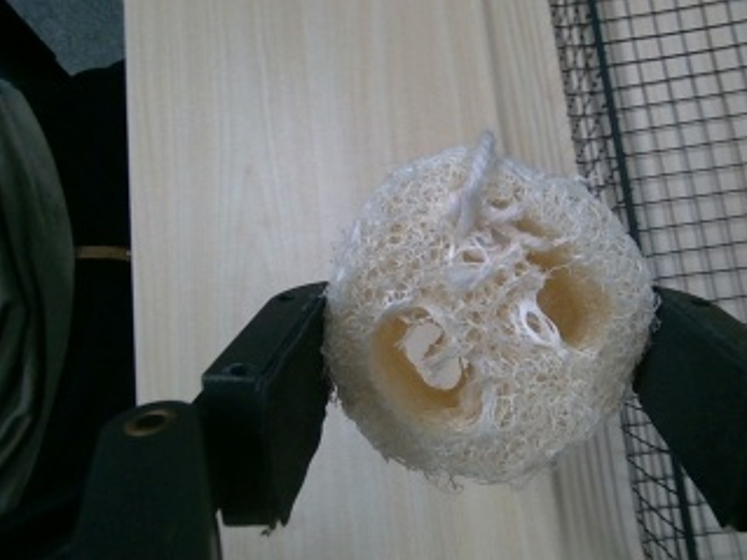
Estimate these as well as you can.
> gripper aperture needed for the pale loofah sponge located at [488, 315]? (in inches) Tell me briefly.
The real-world width of the pale loofah sponge located at [488, 315] is close to 1.9 in.
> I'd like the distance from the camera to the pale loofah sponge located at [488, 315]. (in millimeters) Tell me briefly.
The pale loofah sponge located at [488, 315] has a depth from the camera of 77 mm.
